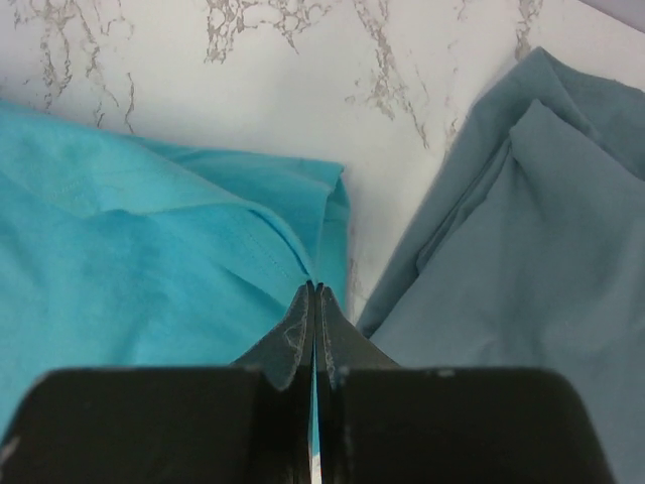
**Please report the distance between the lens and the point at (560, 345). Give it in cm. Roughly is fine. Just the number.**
22

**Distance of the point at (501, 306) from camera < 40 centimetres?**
Yep.

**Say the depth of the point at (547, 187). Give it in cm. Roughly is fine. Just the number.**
22

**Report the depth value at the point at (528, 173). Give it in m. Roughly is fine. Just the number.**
0.22

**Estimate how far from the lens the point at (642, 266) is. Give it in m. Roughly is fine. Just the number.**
0.20

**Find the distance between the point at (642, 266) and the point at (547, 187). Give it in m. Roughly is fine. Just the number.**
0.06

